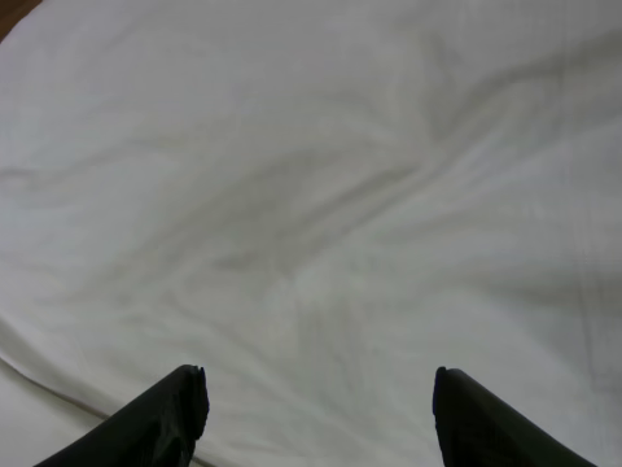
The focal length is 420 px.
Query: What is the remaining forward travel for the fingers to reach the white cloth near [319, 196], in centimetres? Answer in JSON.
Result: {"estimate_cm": 10.9}
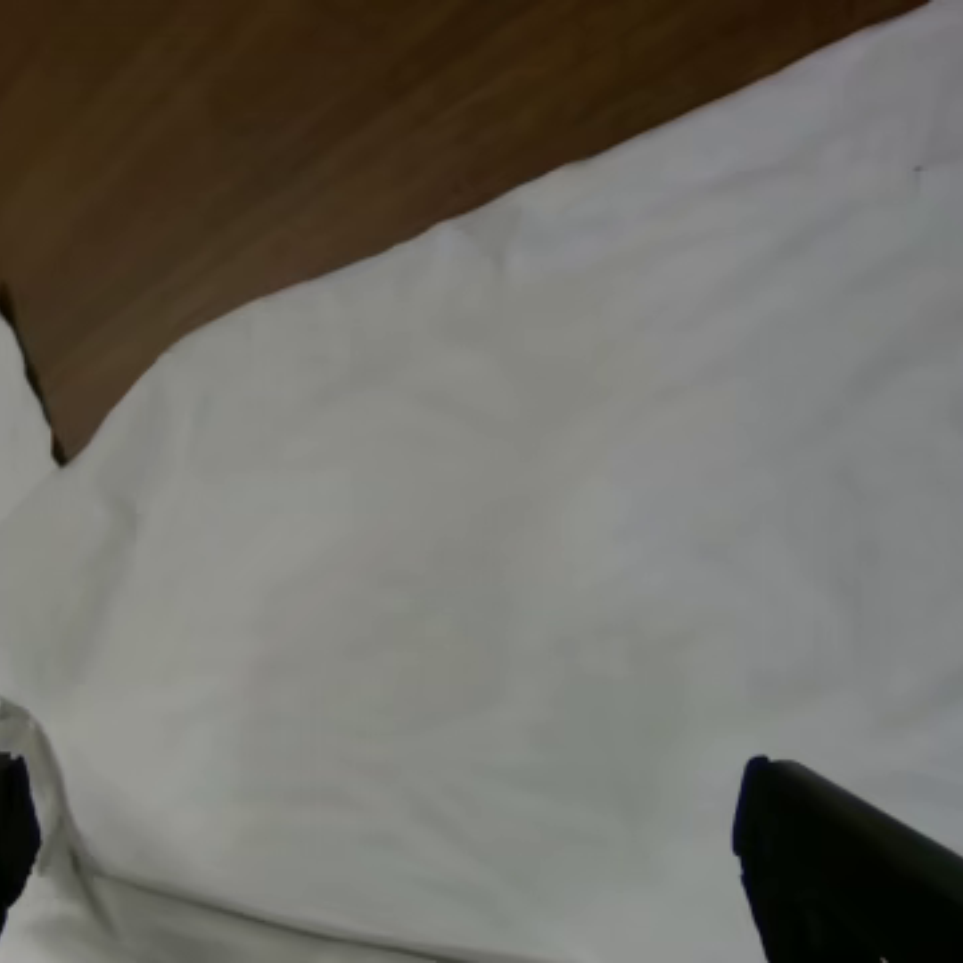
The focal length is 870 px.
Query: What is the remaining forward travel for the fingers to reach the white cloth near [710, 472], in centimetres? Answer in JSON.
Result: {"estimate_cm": 14.2}
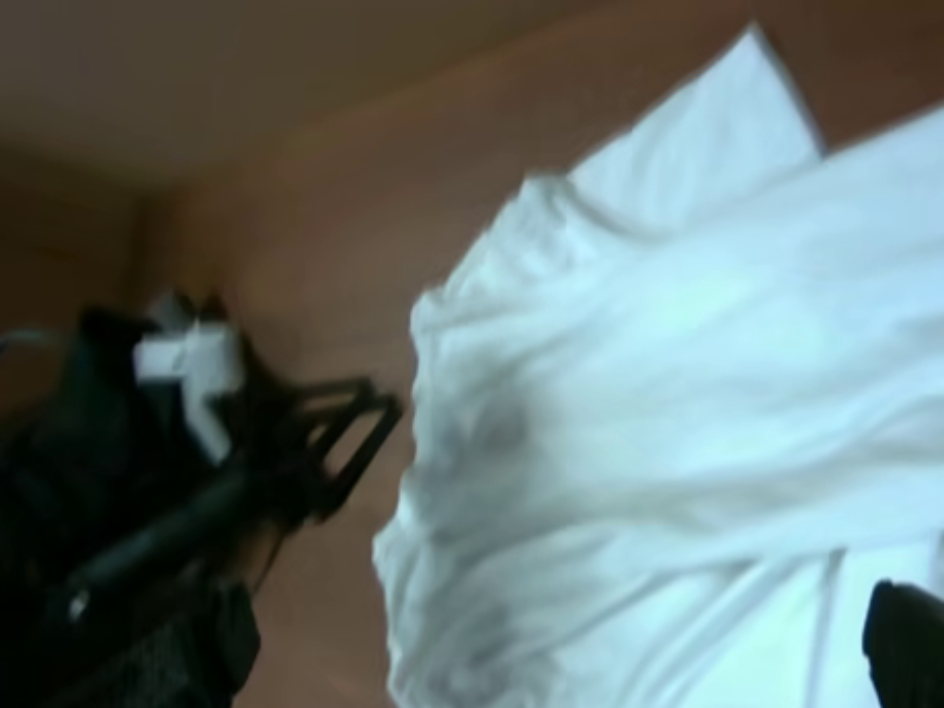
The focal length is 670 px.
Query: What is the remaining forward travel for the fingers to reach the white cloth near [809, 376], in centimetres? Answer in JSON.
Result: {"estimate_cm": 24.8}
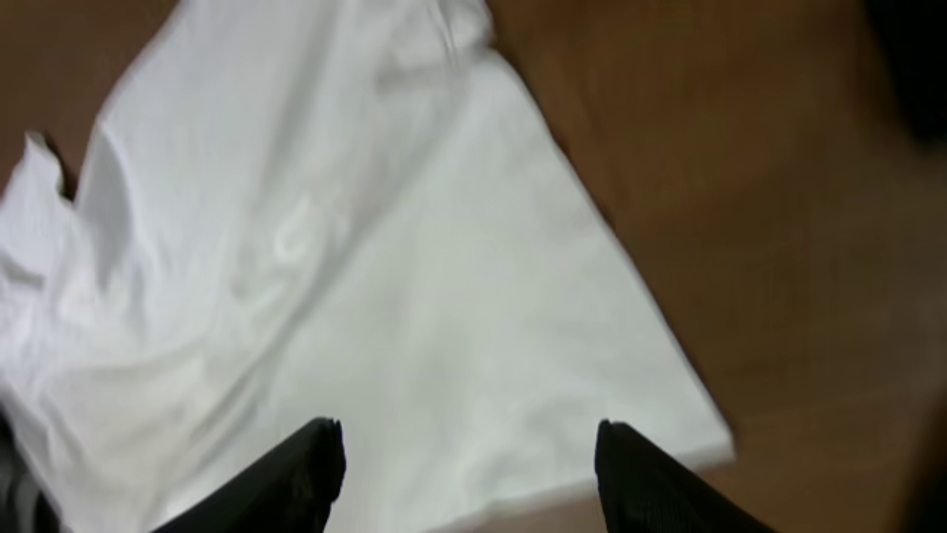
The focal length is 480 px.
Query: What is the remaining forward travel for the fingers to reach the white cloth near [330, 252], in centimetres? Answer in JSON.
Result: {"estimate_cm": 21.9}
